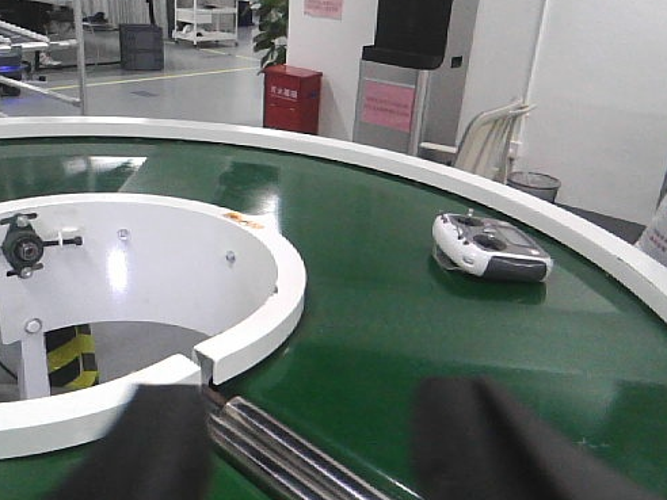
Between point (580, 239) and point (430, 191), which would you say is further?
point (430, 191)

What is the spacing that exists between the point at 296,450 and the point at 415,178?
89.5 centimetres

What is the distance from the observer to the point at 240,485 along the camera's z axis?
595mm

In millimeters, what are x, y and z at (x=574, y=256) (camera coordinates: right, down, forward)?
(396, 11, 1124)

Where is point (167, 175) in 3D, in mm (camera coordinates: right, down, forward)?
(-340, -153, 1358)

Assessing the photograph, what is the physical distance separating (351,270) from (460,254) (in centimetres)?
16.4

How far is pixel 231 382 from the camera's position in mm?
732

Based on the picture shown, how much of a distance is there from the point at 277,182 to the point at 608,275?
646 mm

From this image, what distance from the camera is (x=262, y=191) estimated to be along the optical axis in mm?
1309

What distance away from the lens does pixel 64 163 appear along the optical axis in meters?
1.368

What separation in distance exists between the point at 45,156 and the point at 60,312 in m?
0.440

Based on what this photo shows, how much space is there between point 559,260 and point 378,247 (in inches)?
11.54

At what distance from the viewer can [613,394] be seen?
2.542 feet

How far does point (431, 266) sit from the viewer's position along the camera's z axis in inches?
41.42

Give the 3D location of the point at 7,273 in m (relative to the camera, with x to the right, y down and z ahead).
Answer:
(-0.514, 0.036, 1.046)

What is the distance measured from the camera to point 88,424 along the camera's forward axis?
0.613 m

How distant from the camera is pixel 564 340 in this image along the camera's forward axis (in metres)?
0.877

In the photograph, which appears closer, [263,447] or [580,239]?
[263,447]

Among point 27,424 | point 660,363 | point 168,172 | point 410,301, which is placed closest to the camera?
point 27,424

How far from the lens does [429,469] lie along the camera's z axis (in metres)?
0.110

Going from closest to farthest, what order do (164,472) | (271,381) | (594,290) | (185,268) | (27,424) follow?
(164,472) < (27,424) < (271,381) < (594,290) < (185,268)

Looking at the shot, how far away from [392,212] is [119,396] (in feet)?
2.408

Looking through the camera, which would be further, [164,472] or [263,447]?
[263,447]
